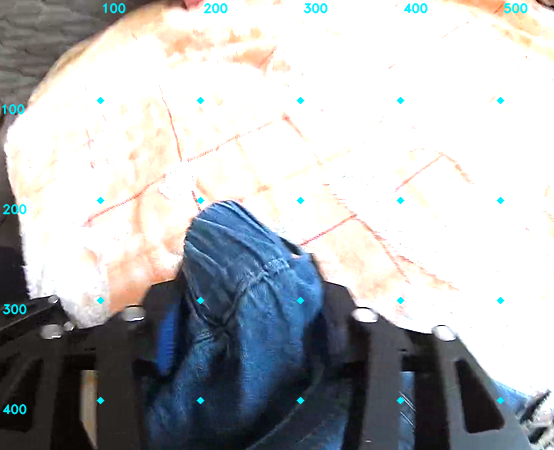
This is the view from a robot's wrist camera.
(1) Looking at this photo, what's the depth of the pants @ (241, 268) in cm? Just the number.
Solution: 8.9
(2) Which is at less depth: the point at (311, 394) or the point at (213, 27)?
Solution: point at (311, 394)
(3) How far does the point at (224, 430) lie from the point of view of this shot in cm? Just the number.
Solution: 7.3
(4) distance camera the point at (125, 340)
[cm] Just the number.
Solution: 6.4
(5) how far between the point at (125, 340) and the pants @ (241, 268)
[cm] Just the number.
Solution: 4.3
